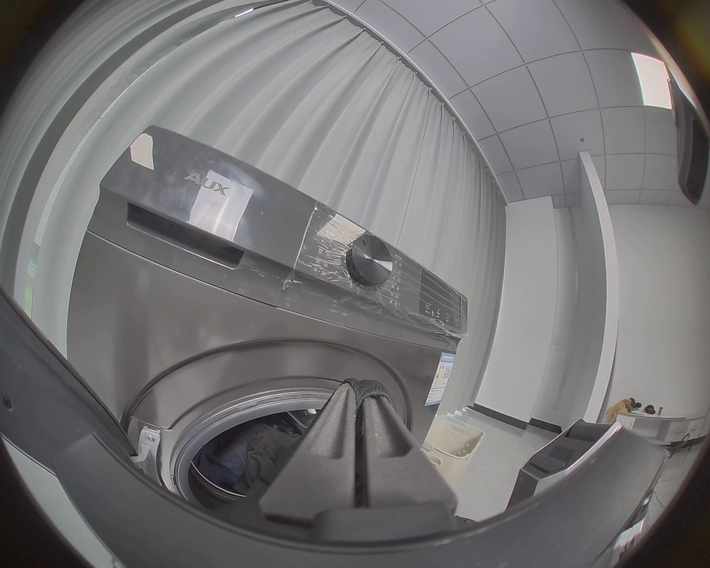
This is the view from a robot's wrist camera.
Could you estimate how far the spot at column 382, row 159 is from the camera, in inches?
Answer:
37.4 in
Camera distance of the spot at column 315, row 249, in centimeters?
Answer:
19.2 cm
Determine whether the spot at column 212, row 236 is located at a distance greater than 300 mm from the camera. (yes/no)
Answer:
no
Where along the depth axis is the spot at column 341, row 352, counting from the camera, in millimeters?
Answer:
223 mm
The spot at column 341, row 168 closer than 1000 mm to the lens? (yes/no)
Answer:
yes
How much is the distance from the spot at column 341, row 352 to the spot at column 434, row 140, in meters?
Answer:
1.754 m
